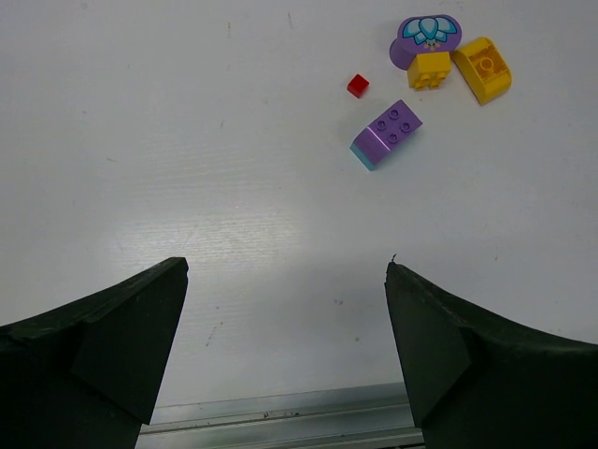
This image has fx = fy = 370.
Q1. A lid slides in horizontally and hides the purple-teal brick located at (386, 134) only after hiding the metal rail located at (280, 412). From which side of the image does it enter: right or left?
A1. Left.

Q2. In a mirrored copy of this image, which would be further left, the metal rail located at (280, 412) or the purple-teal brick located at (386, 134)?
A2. The purple-teal brick.

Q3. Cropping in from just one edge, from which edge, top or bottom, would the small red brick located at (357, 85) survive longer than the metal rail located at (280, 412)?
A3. Bottom.

